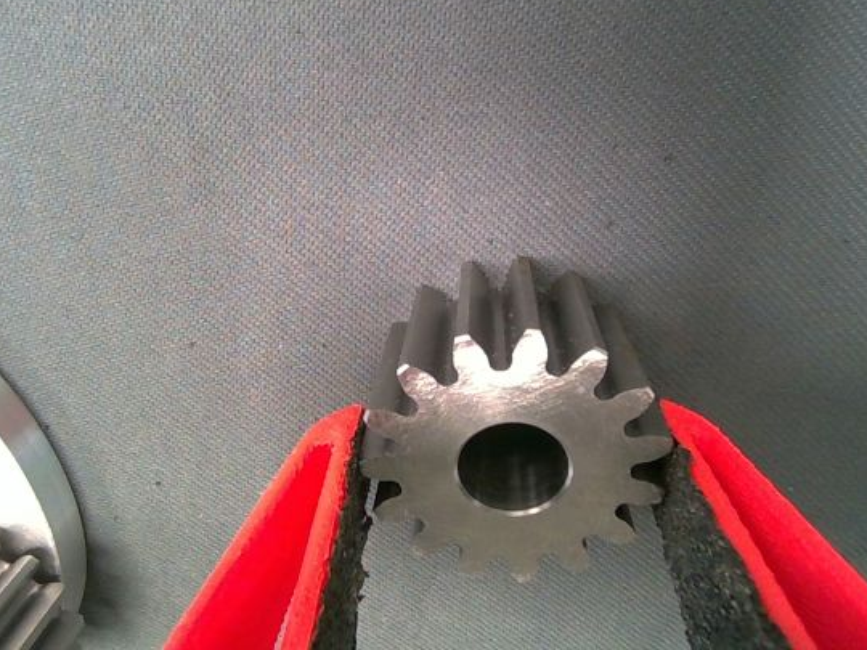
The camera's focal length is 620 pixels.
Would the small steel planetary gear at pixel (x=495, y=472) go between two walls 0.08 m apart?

Yes

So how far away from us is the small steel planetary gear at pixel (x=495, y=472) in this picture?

0.089 m

